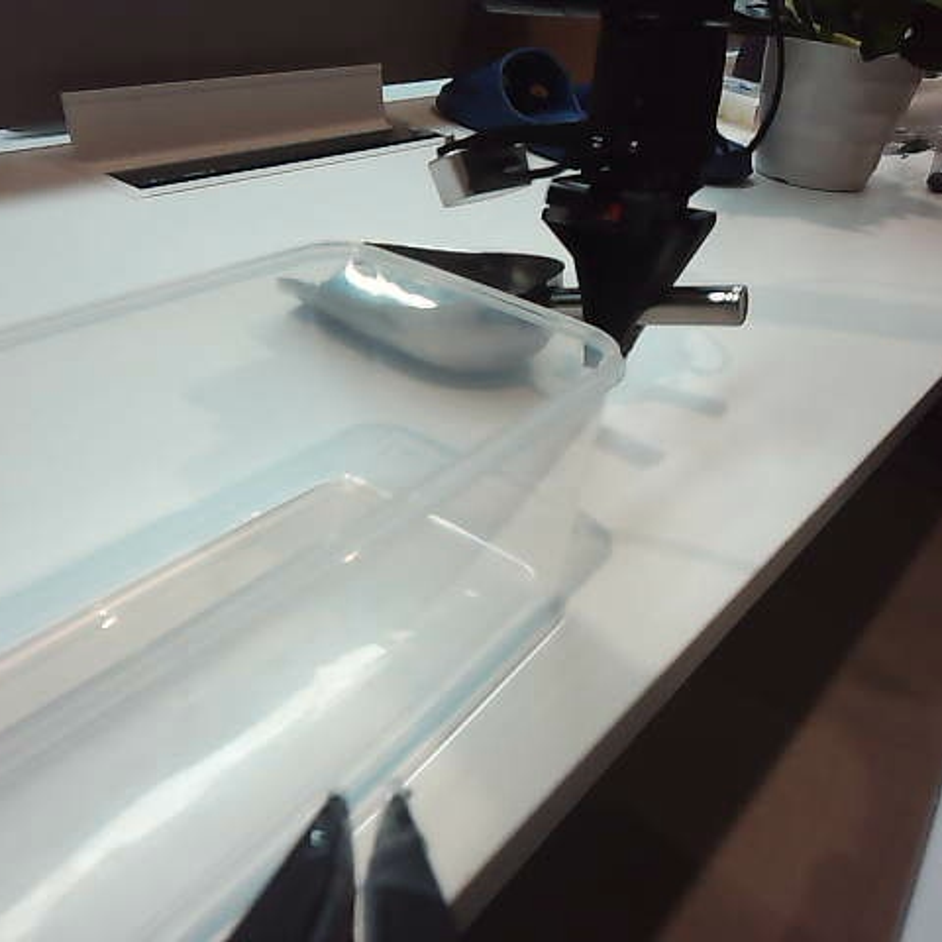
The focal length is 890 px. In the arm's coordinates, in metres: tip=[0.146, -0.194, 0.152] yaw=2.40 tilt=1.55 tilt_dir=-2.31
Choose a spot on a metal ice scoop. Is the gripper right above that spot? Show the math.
Metal ice scoop: pixel (422, 316)
Spot straight below the gripper: below the picture
Gap right in the picture ≈ -0.003 m
Gap up in the picture ≈ 0.264 m
Picture right, in the arm's axes = (cos(yaw), sin(yaw)) = (cos(2.40), sin(2.40)) = (-0.737, 0.675)
Picture up, in the arm's axes = (-sin(yaw), cos(yaw)) = (-0.675, -0.737)
Move = gap right · picture right + gap up · picture up = -0.003 · (-0.737, 0.675) + 0.264 · (-0.675, -0.737) = (-0.176, -0.197) m
New position = tip + move = (0.146, -0.194) + (-0.176, -0.197) = (-0.030, -0.391) m
Distance to move = √((-0.176)² + (-0.197)²) = 0.264 m
Lined up (within 0.02 m)? 0.264 ≥ 0.02, so no
